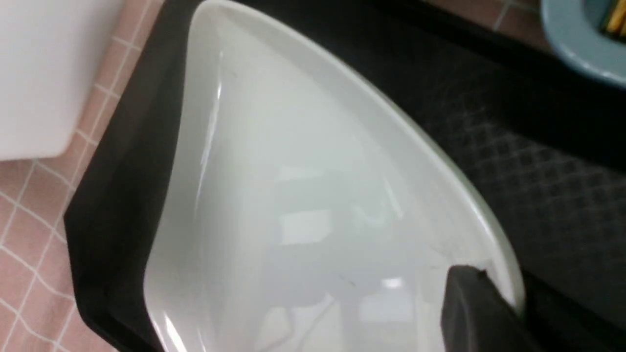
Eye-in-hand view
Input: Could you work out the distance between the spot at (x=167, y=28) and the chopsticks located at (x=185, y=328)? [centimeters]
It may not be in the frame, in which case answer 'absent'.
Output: absent
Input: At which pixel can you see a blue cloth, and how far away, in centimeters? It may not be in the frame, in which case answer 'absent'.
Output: absent
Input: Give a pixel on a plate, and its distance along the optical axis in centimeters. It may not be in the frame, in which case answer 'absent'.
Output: (x=293, y=196), 27.5 cm
